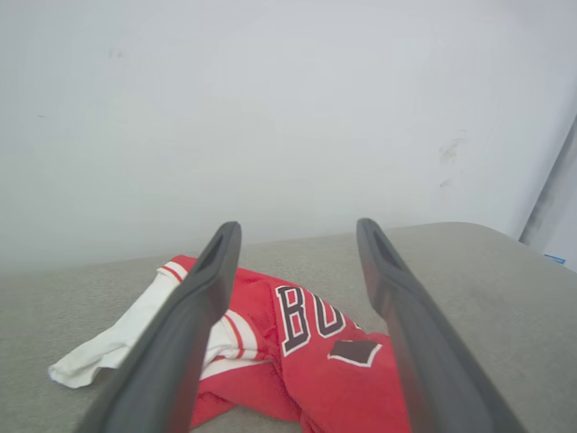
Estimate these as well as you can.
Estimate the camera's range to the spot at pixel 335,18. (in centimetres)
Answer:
It's about 50.2 centimetres away.
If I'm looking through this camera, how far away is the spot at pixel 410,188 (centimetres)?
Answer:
73.3 centimetres, roughly.
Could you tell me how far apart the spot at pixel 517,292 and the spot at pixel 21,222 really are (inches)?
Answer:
Somewhere around 29.6 inches.
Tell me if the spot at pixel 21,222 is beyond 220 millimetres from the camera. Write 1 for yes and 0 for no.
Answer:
1
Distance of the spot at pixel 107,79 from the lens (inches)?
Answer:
Around 17.3 inches.
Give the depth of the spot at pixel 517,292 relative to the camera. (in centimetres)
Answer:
Around 38.1 centimetres.
